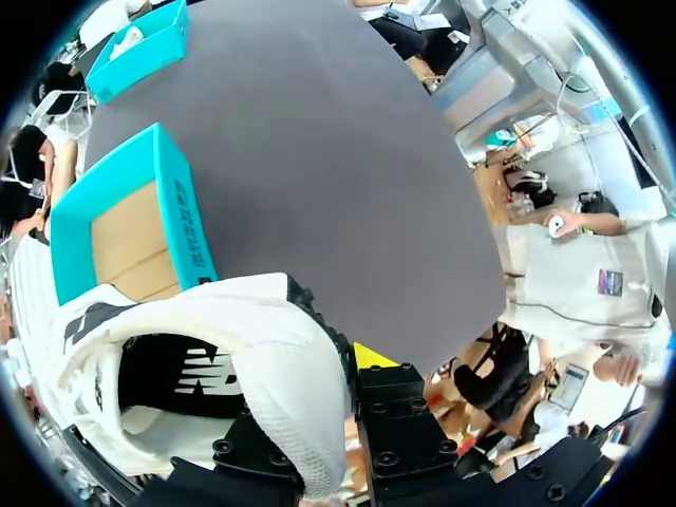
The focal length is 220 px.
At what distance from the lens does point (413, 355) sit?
420 mm

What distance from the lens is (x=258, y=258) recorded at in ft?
1.17

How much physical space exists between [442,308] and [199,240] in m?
0.49

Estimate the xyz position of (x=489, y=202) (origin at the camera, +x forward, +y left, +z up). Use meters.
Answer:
(1.523, -1.295, 0.475)

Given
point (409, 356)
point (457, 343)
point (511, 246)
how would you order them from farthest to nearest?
point (511, 246), point (457, 343), point (409, 356)

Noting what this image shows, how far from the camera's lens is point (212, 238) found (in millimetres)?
338

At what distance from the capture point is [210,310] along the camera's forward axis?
0.260 feet

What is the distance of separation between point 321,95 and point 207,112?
253 mm

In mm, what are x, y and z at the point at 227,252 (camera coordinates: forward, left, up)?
(344, 182, 9)

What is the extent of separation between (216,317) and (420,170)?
0.49m

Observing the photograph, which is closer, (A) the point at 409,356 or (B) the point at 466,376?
(A) the point at 409,356

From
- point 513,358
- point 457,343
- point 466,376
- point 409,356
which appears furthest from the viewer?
point 466,376

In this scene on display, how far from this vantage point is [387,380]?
2.98 inches

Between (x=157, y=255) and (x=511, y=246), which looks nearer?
(x=157, y=255)

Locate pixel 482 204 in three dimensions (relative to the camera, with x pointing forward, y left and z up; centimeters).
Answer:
(49.6, -39.2, 14.5)

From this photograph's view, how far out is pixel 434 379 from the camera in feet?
4.09

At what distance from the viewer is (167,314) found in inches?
2.88

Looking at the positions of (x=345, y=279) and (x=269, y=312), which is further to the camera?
(x=345, y=279)

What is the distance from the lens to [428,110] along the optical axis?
475 mm

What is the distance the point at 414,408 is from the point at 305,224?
13.65 inches

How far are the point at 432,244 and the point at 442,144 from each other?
27.4 centimetres

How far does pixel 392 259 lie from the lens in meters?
0.42

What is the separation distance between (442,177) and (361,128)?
0.22 metres
